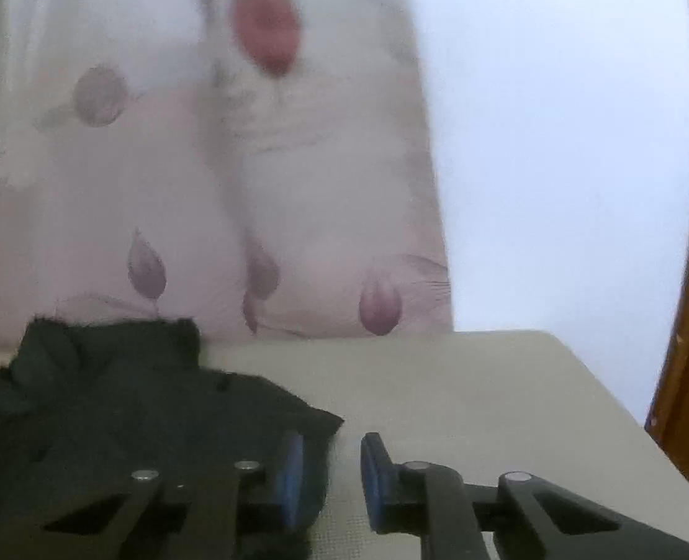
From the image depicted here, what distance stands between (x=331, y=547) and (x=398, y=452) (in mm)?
115

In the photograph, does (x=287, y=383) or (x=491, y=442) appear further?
(x=287, y=383)

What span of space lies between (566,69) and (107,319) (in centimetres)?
71.5

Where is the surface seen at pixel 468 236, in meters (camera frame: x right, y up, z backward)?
(0.162, 0.060, -0.592)

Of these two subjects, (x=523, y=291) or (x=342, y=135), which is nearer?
(x=342, y=135)

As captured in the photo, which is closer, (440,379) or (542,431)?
(542,431)

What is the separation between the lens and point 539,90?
0.531 meters

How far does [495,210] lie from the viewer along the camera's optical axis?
1.909 ft

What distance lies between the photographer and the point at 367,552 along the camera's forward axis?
0.865 ft

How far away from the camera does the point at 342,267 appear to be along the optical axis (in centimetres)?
57.3

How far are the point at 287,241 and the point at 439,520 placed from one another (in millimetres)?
492

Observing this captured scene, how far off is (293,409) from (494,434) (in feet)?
0.588

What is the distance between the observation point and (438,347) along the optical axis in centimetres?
54.8

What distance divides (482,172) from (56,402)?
55.2 centimetres

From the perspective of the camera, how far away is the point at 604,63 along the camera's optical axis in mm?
516

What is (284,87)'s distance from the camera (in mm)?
478

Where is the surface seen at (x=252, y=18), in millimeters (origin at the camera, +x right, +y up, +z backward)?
(-96, 288, -439)

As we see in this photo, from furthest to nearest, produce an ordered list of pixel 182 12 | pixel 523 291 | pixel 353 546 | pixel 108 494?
pixel 523 291, pixel 182 12, pixel 353 546, pixel 108 494

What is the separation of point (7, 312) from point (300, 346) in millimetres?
449

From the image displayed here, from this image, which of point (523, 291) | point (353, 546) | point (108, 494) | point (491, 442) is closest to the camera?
point (108, 494)

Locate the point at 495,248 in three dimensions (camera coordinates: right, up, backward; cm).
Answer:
(20.2, 4.6, -59.9)

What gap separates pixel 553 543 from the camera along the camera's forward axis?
57mm

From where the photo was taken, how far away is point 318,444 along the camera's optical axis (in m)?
0.356
